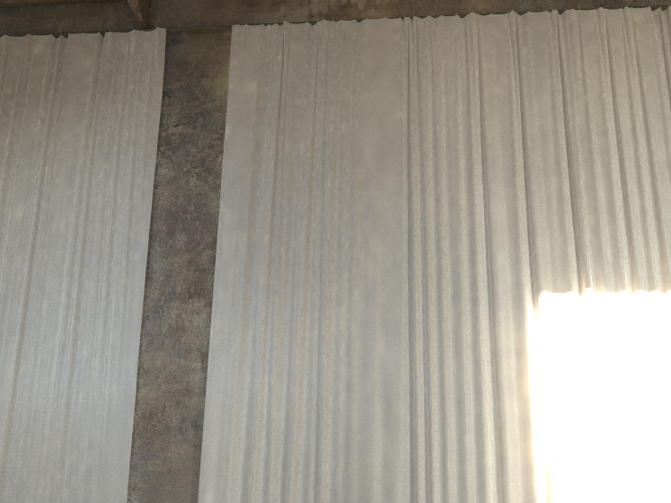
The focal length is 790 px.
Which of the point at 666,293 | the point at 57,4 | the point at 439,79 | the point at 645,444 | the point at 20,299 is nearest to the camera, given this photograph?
the point at 645,444

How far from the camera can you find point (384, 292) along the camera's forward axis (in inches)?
397

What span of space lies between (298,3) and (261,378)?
19.1 feet

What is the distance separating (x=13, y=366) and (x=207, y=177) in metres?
3.60

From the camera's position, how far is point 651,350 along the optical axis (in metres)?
9.50

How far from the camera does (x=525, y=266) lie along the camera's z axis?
33.0 feet

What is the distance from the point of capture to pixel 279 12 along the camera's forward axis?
12134 millimetres

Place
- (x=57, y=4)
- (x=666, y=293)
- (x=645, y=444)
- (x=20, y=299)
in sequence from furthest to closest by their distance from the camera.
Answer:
(x=57, y=4), (x=20, y=299), (x=666, y=293), (x=645, y=444)

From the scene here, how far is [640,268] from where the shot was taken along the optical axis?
992 cm

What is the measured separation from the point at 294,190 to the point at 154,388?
10.5 feet

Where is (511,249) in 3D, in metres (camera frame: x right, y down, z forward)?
(2.26, -0.02, 10.18)

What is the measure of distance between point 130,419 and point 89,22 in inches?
246

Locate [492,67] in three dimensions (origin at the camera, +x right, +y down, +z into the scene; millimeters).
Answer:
(2180, -2527, 11242)

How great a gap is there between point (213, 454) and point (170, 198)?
12.1ft

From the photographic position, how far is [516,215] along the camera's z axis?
1033 cm

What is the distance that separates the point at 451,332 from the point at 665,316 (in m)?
2.63

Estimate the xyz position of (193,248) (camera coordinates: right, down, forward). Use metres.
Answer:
(-1.92, -0.03, 10.73)

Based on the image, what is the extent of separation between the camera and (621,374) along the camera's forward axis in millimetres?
9421

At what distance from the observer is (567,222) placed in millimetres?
10240

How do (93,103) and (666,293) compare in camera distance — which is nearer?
(666,293)

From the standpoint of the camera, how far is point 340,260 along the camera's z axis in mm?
10296

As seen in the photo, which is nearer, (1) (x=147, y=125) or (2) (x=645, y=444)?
(2) (x=645, y=444)
